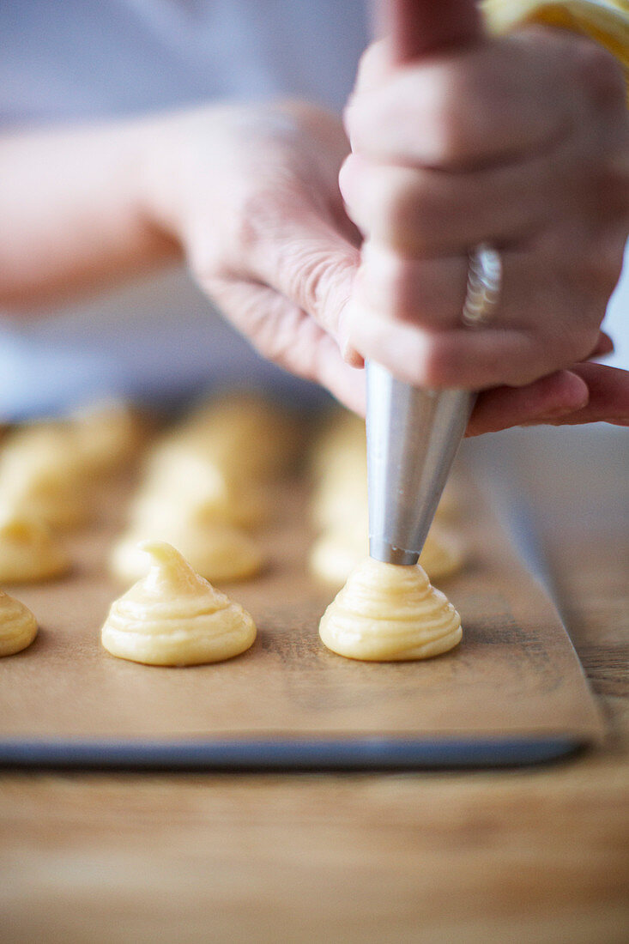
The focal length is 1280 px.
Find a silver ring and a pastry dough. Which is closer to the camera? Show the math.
Silver ring: pixel (481, 285), depth ≈ 26.8 cm
Pastry dough: pixel (176, 616), depth ≈ 34.8 cm
Compare the depths: 26.8 < 34.8
Closer to the camera: silver ring
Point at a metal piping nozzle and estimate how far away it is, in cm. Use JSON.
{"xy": [408, 460], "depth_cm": 30.7}
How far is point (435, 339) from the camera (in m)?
0.269
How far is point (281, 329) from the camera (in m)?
0.415
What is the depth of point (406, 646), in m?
0.340
